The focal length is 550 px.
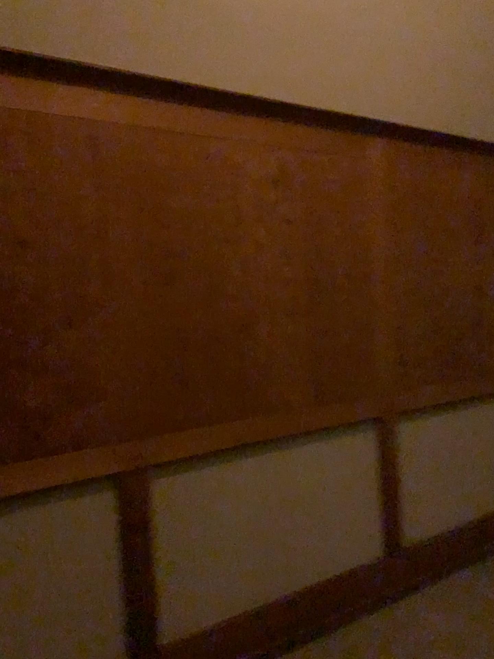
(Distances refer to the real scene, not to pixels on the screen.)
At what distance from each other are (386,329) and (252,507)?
3.54 feet

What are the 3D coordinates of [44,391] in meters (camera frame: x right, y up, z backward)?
(-0.65, -0.22, -1.77)

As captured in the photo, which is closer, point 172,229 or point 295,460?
point 172,229

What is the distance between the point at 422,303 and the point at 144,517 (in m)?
1.75

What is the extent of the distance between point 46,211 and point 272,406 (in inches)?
46.1

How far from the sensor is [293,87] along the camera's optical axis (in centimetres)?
243

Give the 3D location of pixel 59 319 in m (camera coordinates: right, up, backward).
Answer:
(-0.61, 0.01, -1.80)

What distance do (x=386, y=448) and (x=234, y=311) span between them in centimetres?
113

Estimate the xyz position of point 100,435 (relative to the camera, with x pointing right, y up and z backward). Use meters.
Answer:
(-0.50, -0.39, -1.88)

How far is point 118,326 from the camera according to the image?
1921 millimetres

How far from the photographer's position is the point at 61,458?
1802 millimetres

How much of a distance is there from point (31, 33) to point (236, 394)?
57.5 inches

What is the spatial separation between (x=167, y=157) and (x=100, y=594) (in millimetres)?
1578

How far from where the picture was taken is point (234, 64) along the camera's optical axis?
225 cm

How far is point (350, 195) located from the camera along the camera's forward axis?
258 centimetres

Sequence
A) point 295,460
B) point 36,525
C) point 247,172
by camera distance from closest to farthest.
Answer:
point 36,525 < point 247,172 < point 295,460

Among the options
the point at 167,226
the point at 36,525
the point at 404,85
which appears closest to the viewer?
the point at 36,525

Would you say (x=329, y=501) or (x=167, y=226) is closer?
(x=167, y=226)

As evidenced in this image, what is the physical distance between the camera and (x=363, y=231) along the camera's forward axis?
8.61 feet

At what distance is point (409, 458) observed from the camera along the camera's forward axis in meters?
2.85

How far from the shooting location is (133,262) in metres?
1.96

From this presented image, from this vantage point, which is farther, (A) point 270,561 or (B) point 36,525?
(A) point 270,561

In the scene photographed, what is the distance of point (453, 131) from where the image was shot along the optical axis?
3.07 meters
